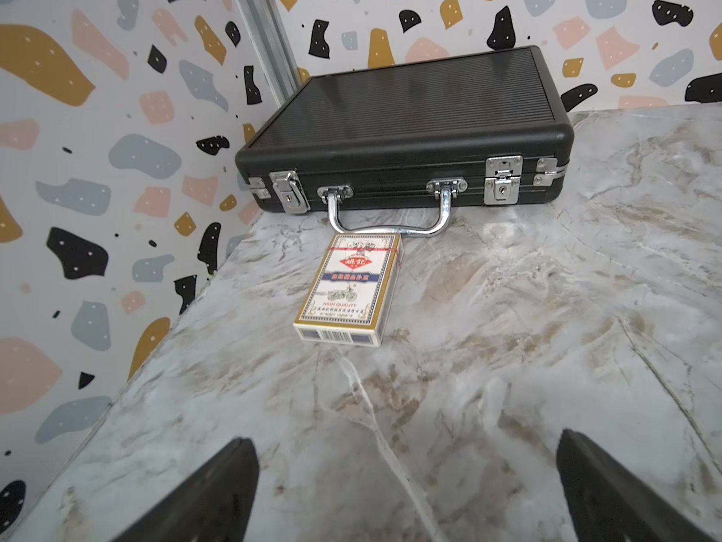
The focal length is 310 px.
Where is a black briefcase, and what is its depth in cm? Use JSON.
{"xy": [402, 127], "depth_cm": 28.1}
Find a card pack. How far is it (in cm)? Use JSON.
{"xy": [347, 290], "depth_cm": 22.4}
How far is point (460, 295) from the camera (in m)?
0.229
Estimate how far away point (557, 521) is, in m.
0.140
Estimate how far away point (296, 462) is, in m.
0.174
